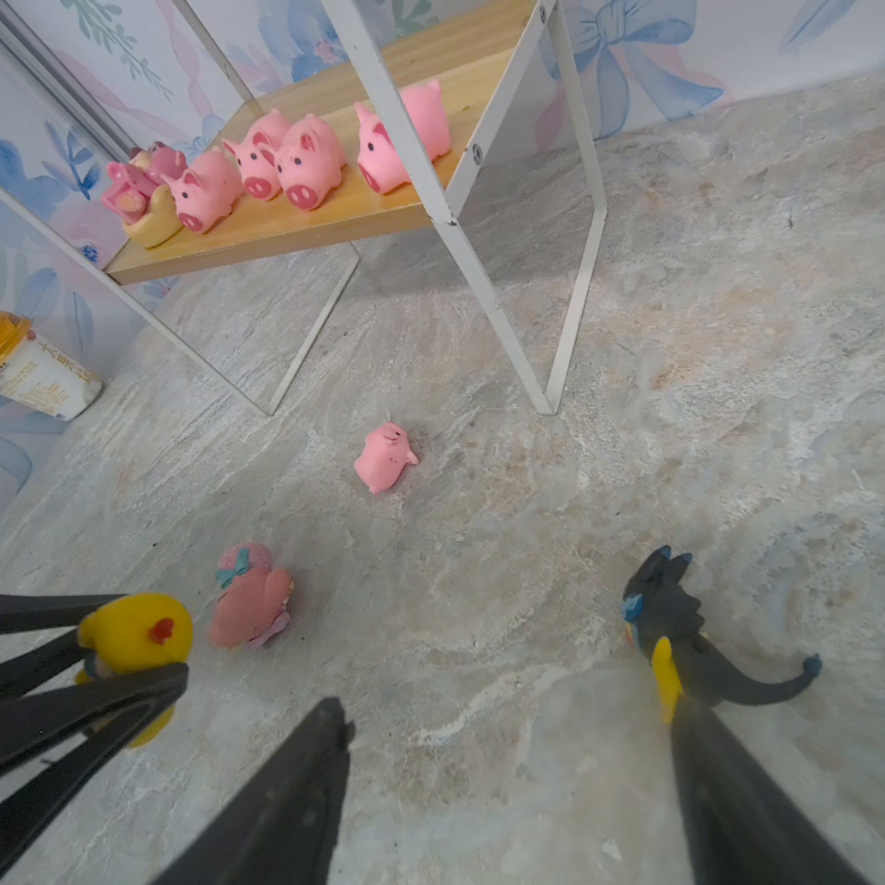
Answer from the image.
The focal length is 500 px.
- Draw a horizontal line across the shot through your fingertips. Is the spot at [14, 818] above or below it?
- Below
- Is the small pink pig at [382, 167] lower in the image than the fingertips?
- No
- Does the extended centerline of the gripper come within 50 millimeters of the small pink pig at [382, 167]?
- No
